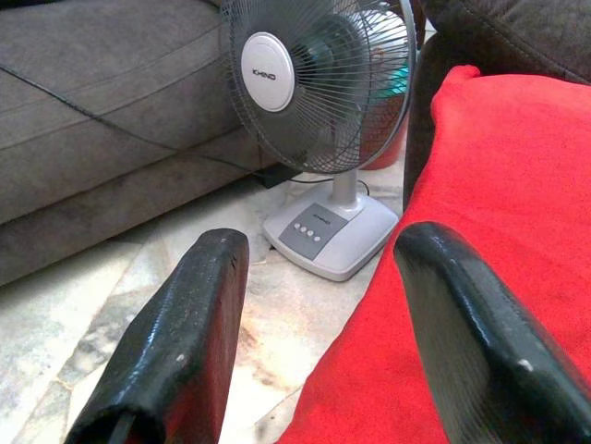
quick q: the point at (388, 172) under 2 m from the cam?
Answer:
yes
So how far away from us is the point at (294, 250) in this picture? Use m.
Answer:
0.772
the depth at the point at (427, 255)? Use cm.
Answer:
8.5
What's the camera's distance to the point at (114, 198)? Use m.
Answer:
0.707
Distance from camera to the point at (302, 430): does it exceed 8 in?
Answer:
yes
